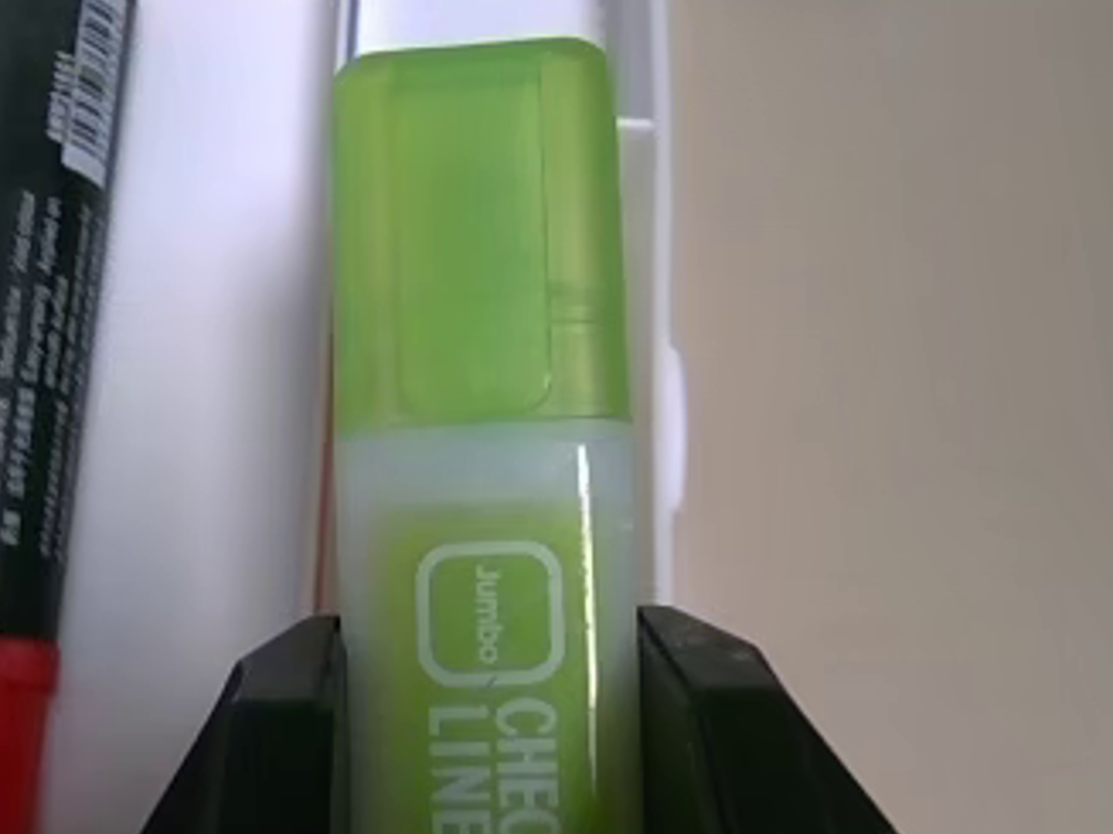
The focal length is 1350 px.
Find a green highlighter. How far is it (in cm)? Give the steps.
Location: (481, 342)
Endpoints: (346, 623), (632, 617)
Apparent size = √((632 − 346)² + (623 − 617)²) = 286 px
True size ≈ 2.3 cm
Depth = focal length × true size ÷ apparent size = 1350 × 2.3 ÷ 286 = 10.9 cm
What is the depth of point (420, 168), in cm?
11.1
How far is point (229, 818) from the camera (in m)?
0.088
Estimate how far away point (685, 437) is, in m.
0.160
